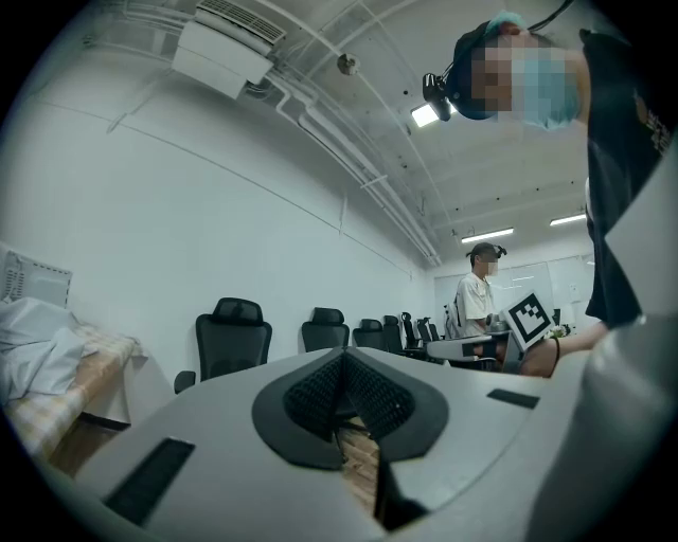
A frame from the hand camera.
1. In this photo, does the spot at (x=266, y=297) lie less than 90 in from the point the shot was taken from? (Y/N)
Y.
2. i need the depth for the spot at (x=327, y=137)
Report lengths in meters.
It's 1.355 m away.
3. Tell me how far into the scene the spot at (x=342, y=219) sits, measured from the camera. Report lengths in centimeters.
The depth is 202.5 cm.
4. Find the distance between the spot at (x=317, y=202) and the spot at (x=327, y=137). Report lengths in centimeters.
Estimated: 71.8 cm.
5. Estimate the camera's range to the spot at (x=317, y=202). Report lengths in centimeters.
175.5 cm or so.
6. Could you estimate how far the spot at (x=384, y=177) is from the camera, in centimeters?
The depth is 173.7 cm.
